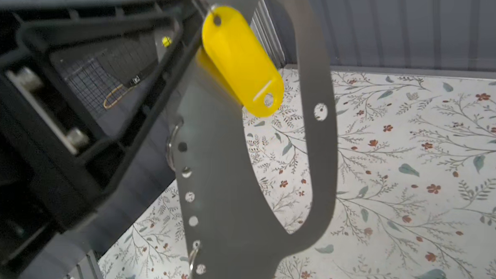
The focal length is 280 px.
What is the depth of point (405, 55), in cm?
60.7
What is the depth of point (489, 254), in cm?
32.6
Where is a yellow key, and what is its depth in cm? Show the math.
Position in the image: (240, 61)
Endpoints: (218, 77), (263, 48)
Apparent size = √((263 − 218)² + (77 − 48)²) = 54 px
Actual size ≈ 2.3 cm
Depth = focal length × actual size / apparent size = 280 × 2.3 / 54 = 11.9 cm
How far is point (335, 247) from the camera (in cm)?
41.7
